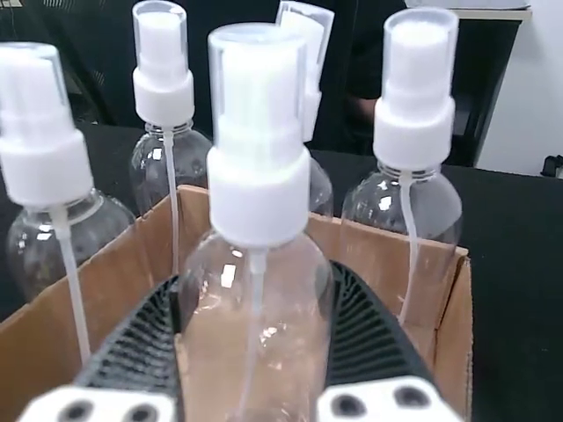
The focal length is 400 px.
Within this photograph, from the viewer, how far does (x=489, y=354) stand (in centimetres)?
18.6

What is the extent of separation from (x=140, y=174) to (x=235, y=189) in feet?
0.327

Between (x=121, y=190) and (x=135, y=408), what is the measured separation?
0.252 meters

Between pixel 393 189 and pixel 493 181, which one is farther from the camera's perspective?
pixel 493 181

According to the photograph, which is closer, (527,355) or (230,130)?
(230,130)

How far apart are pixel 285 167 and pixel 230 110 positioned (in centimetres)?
1.8

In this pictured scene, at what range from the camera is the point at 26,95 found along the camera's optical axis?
0.347 ft

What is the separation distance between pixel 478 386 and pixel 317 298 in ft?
0.368

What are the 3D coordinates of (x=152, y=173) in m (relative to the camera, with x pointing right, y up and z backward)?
(-0.055, 0.015, -0.177)

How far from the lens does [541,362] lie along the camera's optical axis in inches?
7.14

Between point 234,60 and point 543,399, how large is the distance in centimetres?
18.6

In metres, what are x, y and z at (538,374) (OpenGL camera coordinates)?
(0.116, -0.074, -0.176)

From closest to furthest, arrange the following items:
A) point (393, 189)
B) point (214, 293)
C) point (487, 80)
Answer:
point (214, 293), point (393, 189), point (487, 80)

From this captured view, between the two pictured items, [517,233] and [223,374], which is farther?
[517,233]

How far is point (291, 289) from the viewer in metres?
0.107

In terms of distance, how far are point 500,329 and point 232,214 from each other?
6.55 inches

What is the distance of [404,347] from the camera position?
9.2cm

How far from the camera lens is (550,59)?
128.7 centimetres

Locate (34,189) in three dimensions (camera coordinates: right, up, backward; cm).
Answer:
(-7.0, 0.5, -11.7)

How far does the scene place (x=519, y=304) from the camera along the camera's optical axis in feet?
0.681

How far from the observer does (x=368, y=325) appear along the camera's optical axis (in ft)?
0.325

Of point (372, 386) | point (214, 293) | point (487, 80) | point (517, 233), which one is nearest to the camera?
point (372, 386)

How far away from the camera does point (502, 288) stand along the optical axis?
217 millimetres
